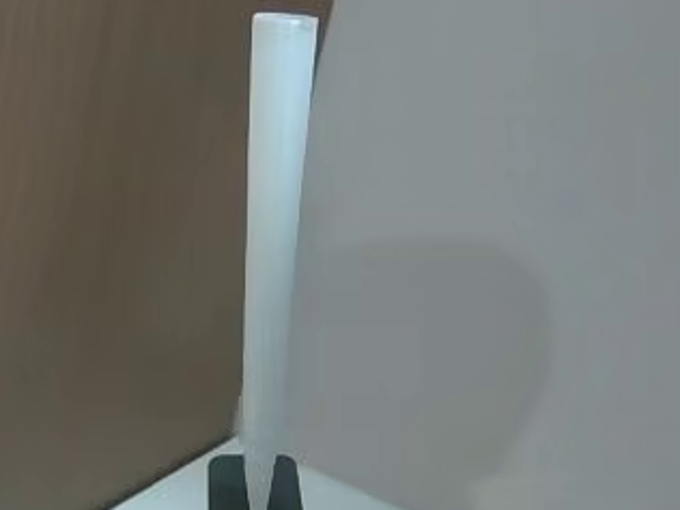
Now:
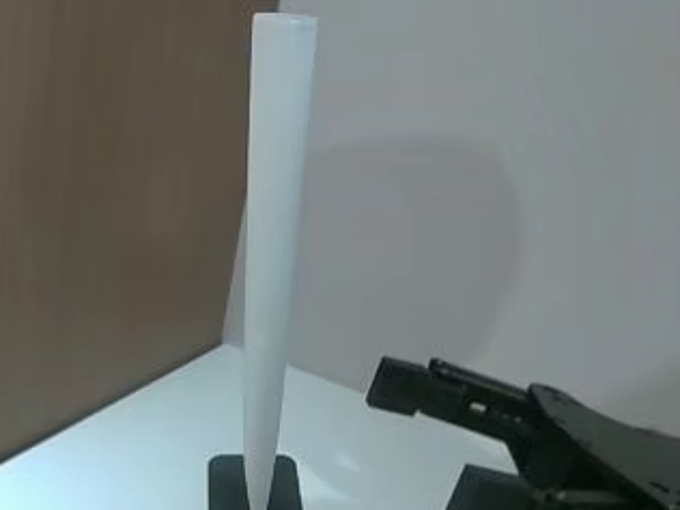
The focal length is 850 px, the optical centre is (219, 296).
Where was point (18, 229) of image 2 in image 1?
[40, 325]
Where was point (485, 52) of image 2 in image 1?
[529, 159]
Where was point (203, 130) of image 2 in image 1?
[232, 219]
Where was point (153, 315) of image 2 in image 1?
[169, 408]
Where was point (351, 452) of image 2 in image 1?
out of view
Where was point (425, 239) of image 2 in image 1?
[455, 344]
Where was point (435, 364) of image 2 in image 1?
out of view
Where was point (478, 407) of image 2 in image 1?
out of view
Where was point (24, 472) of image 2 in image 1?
out of view
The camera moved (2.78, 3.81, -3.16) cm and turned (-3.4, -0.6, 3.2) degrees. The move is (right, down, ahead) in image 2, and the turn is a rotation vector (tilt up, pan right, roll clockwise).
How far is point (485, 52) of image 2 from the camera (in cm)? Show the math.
In image 1: (529, 159)
Lens distortion: small
Corrected for the turn = (529, 159) rotated by (3.4, 0.6, -3.2) degrees = (533, 88)
Shift in x = 533 - 485 = 48 px
Pixels from centre = 533 - 219 = 314 px
Depth = (focal length * move right - pixels from centre * move ahead) / shift = (850 * 2.78 - 314 * (-3.16)) / 48 = (2363 - (-992.24)) / 48 = 3355.24 / 48 = 69.9 cm
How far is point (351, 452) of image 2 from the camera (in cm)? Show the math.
In image 1: out of view, so can't triangulate
Estimated depth ≈ 73.5 cm
